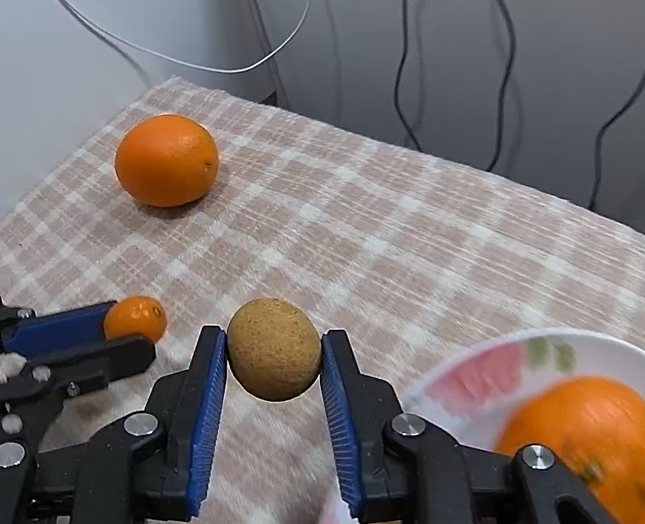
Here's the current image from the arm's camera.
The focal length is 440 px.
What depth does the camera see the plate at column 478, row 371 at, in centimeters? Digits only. 17.1
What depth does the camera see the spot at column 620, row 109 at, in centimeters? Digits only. 32.5
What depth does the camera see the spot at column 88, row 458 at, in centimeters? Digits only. 6.5
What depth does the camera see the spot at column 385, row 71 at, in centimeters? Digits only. 46.9
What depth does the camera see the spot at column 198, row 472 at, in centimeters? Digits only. 7.4
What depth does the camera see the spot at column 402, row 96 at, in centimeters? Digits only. 48.5
